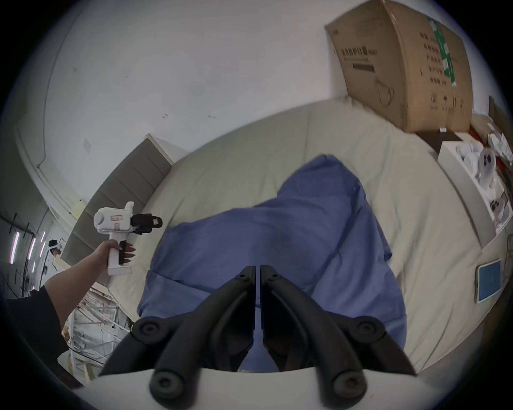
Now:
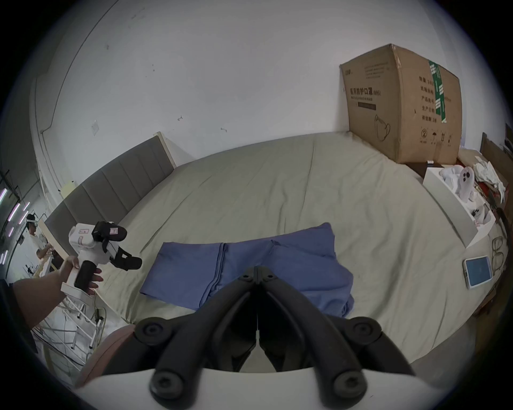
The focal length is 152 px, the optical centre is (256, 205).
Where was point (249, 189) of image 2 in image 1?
[241, 184]
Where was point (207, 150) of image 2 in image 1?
[200, 140]
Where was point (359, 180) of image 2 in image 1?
[363, 160]
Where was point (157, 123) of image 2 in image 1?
[144, 124]
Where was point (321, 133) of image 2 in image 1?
[316, 101]
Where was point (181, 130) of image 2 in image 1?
[170, 126]
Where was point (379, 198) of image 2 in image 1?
[386, 183]
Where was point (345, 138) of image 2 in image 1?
[344, 105]
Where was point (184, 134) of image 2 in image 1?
[173, 129]
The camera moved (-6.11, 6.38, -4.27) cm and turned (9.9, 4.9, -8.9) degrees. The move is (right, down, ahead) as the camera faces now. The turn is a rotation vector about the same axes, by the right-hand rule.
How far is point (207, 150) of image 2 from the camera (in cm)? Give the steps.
Match in image 1: (200, 140)
Lens distortion: too large to triangulate
Depth ~ 117.9 cm
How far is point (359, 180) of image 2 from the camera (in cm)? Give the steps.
Match in image 1: (363, 160)
Lens distortion: too large to triangulate
Depth ~ 41.3 cm
